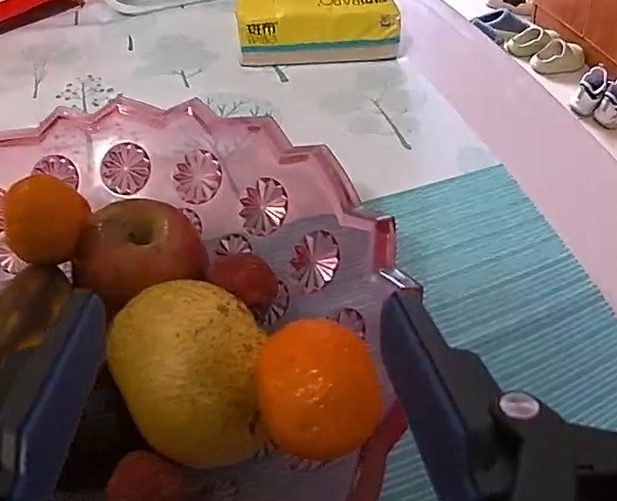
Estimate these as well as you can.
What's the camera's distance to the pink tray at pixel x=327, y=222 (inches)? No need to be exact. 10
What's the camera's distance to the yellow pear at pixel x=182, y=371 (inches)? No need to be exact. 7
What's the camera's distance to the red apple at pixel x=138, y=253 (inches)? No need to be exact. 9
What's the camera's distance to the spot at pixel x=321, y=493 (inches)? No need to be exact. 6
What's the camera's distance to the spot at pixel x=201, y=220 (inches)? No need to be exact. 11
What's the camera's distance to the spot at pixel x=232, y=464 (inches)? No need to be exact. 7
